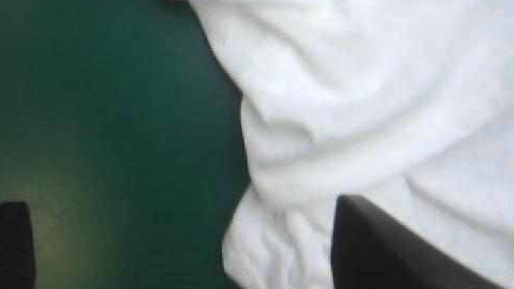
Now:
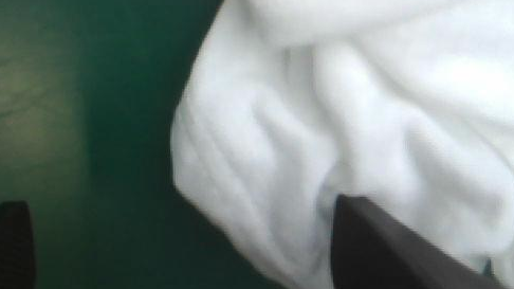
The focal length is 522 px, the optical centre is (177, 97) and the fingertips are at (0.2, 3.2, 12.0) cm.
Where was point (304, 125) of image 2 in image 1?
[281, 242]
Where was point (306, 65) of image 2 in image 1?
[283, 217]
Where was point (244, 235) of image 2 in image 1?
out of view
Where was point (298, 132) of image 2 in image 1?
[279, 246]
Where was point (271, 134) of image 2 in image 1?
[267, 246]
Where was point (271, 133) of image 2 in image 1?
[267, 246]
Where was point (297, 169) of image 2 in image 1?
[279, 262]
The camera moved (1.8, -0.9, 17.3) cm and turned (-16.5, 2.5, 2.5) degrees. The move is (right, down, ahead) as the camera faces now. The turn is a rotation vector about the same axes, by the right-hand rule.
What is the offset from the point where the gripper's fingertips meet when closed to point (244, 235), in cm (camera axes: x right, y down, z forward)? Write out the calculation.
Match in image 1: out of view, so can't triangulate
Depth ≈ 12.4 cm
Right of the camera = (x - centre x) × depth / focal length = (244 - 177) × 12.4 / 522 = 1.6 cm
Down from the camera = (y - centre y) × depth / focal length = (235 - 97) × 12.4 / 522 = 3.3 cm
Offset = (right, down, depth) - fingertips = (1.6, 3.3, 12.4) - (0.2, 3.2, 12.0) = (1.4, 0.1, 0.4) cm
Between the fingers? yes
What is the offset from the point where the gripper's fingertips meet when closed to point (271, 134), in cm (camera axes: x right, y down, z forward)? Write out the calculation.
Match in image 1: (267, 246)
Lens distortion: too large to triangulate
Depth ≈ 12.1 cm
Right of the camera = (x - centre x) × depth / focal length = (271 - 177) × 12.1 / 522 = 2.2 cm
Down from the camera = (y - centre y) × depth / focal length = (134 - 97) × 12.1 / 522 = 0.9 cm
Offset = (right, down, depth) - fingertips = (2.2, 0.9, 12.1) - (0.2, 3.2, 12.0) = (2.0, -2.3, 0.1) cm
Between the fingers? no
